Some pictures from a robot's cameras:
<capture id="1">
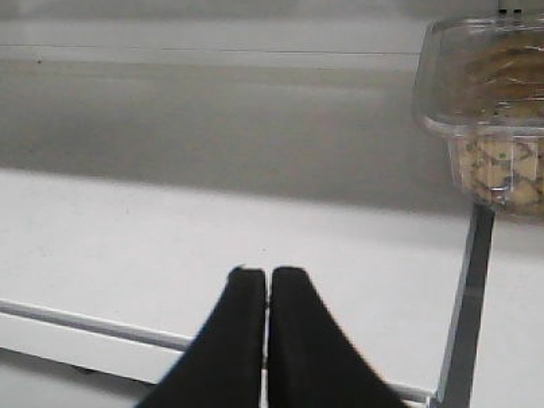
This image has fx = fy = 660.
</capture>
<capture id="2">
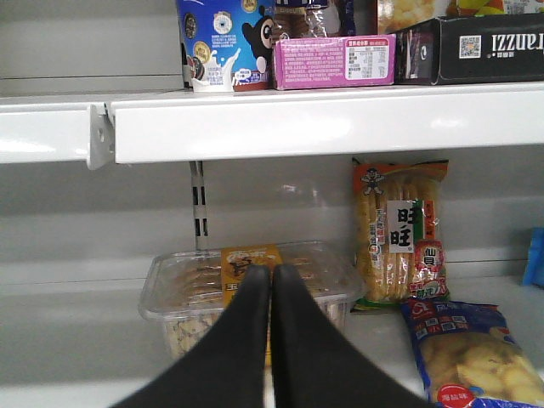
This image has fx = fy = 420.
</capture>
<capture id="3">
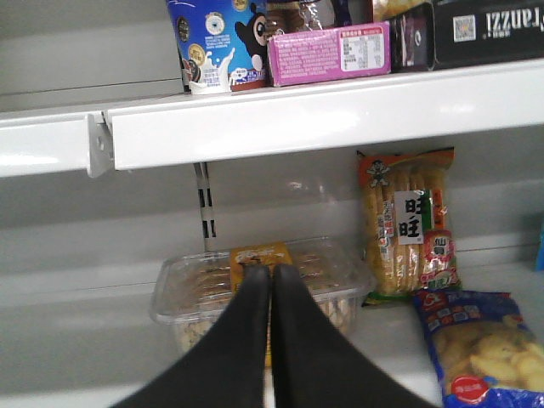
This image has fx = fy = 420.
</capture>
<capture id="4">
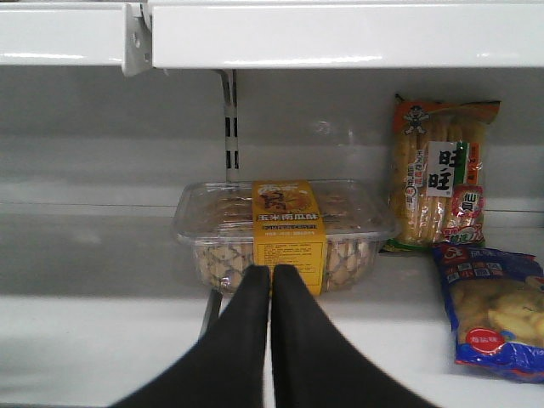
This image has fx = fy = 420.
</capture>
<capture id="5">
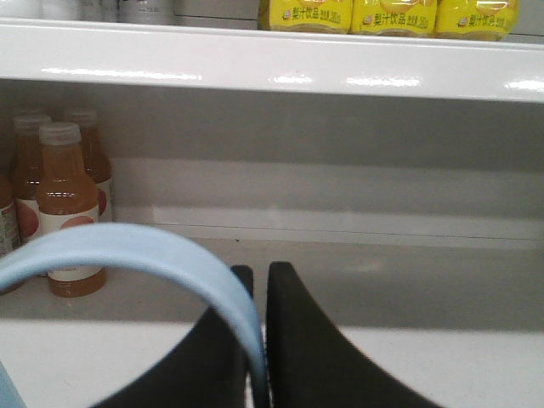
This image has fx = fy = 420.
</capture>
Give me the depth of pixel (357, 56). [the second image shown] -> 30.5 cm.
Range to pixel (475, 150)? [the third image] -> 61.8 cm.
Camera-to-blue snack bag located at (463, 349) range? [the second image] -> 43.1 cm.
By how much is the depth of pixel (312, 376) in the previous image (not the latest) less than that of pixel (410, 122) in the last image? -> 52.9 cm.
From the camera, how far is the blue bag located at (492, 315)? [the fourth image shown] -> 39.6 cm.
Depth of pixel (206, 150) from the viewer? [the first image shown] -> 58.6 cm.
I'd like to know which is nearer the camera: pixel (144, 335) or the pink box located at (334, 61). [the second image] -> The pink box located at (334, 61).
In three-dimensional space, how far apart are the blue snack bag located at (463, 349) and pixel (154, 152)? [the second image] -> 38.0 cm.
